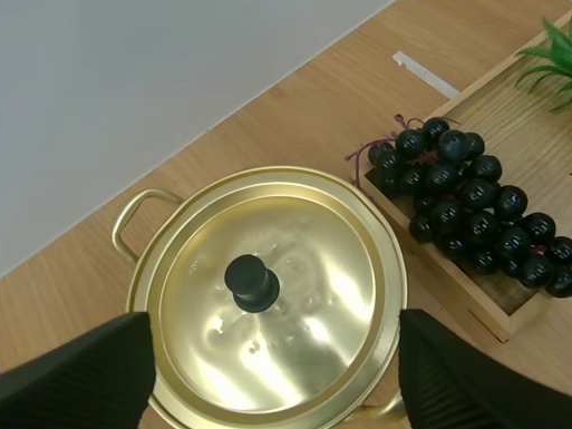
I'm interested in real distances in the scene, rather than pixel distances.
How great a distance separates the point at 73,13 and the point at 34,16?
0.022 m

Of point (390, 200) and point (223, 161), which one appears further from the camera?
point (223, 161)

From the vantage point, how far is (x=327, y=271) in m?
0.252

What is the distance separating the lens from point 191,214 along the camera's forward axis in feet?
0.965

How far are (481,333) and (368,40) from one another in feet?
0.994

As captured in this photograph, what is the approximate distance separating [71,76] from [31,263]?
182 millimetres

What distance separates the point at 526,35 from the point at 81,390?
1.479ft

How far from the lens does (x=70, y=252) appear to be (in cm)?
40.1

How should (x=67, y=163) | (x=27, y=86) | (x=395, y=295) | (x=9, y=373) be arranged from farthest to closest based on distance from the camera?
1. (x=67, y=163)
2. (x=27, y=86)
3. (x=395, y=295)
4. (x=9, y=373)

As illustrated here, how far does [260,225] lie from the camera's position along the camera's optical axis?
28.1cm

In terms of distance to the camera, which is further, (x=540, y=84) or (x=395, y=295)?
(x=540, y=84)

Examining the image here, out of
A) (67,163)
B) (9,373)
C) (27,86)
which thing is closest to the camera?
(9,373)

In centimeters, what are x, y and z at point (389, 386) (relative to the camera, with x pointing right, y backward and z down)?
(6.9, -28.2, 11.5)

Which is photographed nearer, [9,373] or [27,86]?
[9,373]

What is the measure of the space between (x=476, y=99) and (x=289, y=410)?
28.7 centimetres

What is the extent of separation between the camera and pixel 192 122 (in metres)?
0.410

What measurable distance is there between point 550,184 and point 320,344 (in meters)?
0.215

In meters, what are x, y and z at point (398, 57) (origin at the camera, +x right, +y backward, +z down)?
(0.110, -0.415, -0.153)

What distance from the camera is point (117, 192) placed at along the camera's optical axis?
1.368 ft

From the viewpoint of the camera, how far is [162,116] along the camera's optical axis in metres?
0.388

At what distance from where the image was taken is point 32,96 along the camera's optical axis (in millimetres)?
314

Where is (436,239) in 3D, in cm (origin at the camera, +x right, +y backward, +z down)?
(10.2, -28.5, 1.7)

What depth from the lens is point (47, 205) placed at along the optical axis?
38.2 cm
